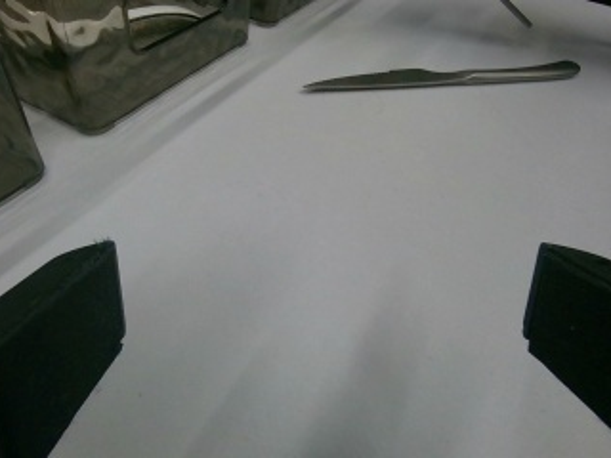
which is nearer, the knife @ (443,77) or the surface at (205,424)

The surface at (205,424)

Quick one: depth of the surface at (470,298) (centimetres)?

About 17.3 centimetres

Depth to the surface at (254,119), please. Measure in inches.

About 9.3 inches

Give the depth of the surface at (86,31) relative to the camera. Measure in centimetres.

About 17.4 centimetres

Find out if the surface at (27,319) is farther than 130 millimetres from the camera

No

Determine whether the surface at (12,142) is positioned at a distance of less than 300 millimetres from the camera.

Yes

